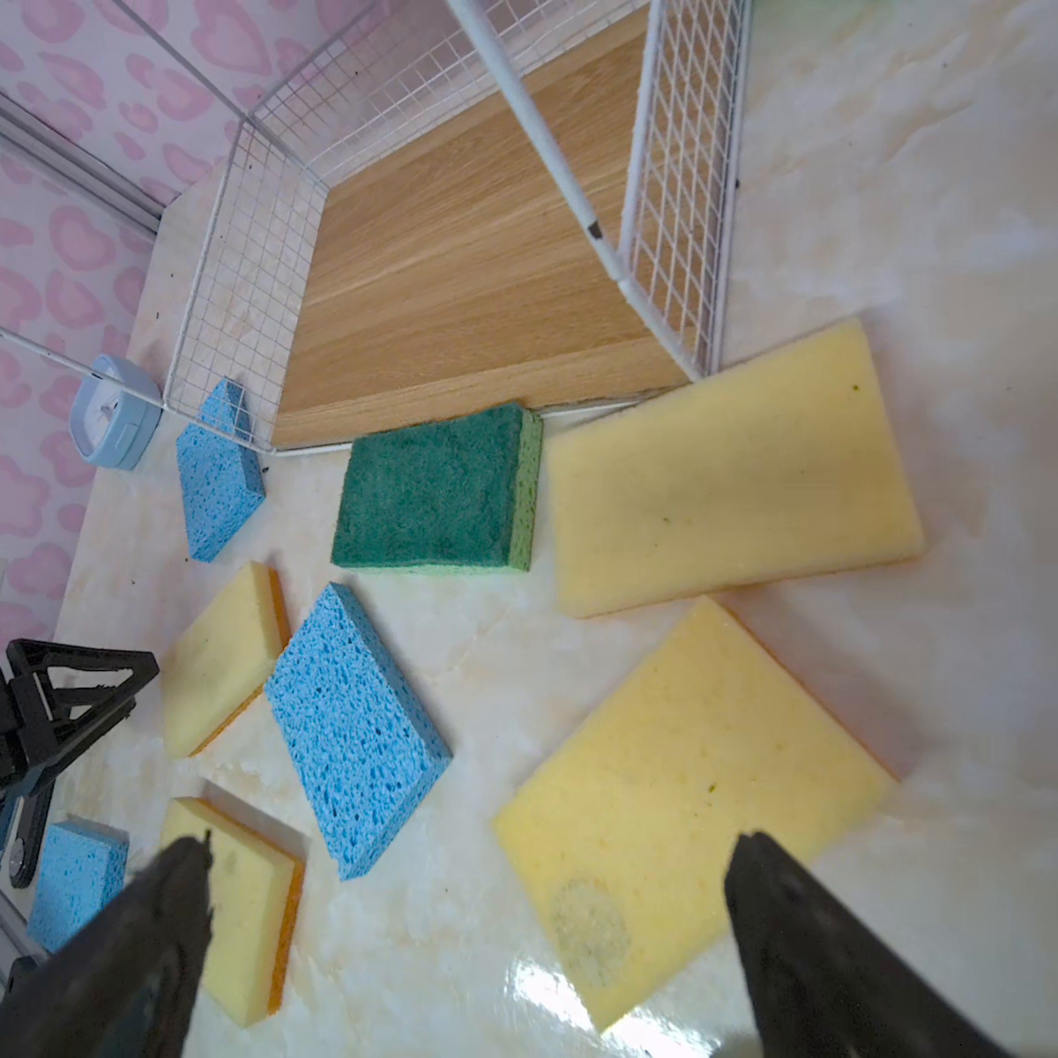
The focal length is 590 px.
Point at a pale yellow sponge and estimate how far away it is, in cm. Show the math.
Location: (709, 755)
Edges: (550, 941), (802, 688)
Size in pixels = sqrt((802 - 550)^2 + (941 - 688)^2) = 357 px
Actual size ≈ 11.5 cm
Depth = focal length * actual size / size in pixels = 590 * 11.5 / 357 = 19.0 cm
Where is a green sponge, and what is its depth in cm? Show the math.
Location: (438, 487)
Edges: (434, 571), (438, 422)
Size in pixels = sqrt((438 - 434)^2 + (571 - 422)^2) = 149 px
Actual size ≈ 7.1 cm
Depth = focal length * actual size / size in pixels = 590 * 7.1 / 149 = 28.1 cm
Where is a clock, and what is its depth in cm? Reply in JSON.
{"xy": [115, 420], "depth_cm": 54.6}
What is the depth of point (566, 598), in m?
0.232
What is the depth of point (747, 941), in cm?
8.9
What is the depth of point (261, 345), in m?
0.480
